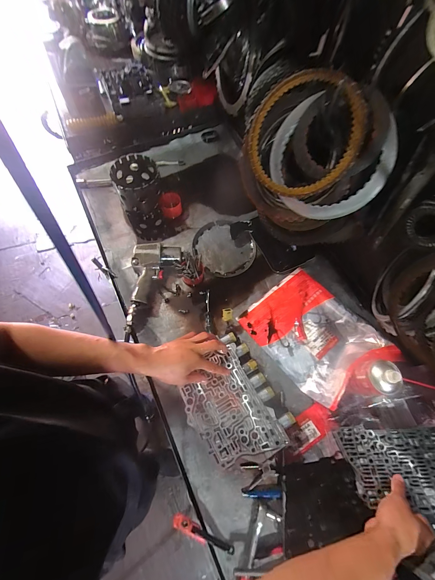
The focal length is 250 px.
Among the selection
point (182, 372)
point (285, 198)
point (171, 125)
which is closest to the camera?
point (285, 198)

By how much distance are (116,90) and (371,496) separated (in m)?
1.434

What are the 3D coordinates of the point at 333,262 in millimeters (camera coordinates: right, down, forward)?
(353, -85, 768)

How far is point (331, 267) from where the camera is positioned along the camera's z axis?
2.484 ft

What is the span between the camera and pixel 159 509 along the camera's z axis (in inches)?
42.95

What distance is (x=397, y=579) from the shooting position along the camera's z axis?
41.3 centimetres

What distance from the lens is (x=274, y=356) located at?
0.637 metres

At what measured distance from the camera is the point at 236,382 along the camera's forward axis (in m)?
0.527

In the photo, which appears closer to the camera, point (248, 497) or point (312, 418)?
point (248, 497)

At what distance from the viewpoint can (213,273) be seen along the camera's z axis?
750 mm

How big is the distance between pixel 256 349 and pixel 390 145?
48.5 centimetres

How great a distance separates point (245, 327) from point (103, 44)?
1.994 m

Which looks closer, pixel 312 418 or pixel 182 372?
pixel 182 372

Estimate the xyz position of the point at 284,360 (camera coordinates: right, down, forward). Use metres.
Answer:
(0.169, 0.177, 0.633)

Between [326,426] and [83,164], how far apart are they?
3.754 feet

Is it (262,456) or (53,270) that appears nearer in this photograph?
(262,456)

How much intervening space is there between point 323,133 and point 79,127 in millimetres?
949

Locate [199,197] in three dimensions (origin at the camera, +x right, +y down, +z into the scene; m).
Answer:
(-0.093, -0.475, 1.287)

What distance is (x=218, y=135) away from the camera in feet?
3.322

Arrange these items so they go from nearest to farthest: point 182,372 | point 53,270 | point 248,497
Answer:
point 182,372 → point 248,497 → point 53,270

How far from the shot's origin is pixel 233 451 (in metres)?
0.476

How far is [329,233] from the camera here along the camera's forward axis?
19.35 inches

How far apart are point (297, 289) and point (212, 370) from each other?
36.0cm
